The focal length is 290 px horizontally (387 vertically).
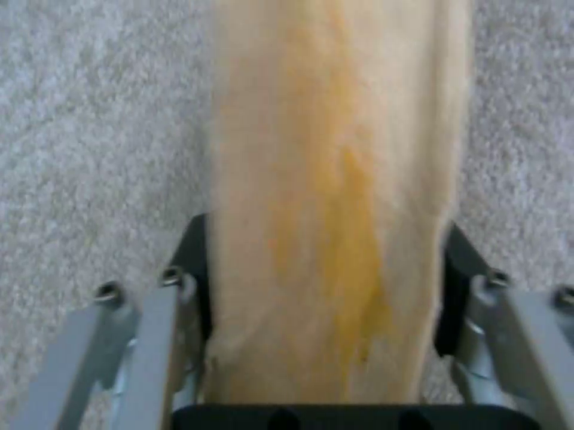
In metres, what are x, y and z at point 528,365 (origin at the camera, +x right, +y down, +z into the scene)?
(0.054, 0.025, 0.065)

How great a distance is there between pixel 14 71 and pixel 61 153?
45 millimetres

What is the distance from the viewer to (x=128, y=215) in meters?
0.136

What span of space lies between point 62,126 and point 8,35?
0.052m

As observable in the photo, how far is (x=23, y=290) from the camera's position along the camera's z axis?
0.135 meters

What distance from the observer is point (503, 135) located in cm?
12.8

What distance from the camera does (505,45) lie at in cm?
13.3

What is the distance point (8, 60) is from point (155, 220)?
107 millimetres

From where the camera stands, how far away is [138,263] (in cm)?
13.2

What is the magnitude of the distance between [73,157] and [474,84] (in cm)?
19.2

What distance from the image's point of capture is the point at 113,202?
0.137 metres

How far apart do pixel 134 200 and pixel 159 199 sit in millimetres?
12

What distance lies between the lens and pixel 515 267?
12.1 centimetres

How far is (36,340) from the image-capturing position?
13.2 cm

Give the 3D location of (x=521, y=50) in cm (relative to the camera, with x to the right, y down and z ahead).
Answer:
(10.6, -5.7, 13.2)

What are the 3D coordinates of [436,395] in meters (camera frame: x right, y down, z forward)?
(0.055, 0.050, 0.109)

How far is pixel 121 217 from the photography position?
136 mm

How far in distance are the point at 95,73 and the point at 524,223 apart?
208 millimetres
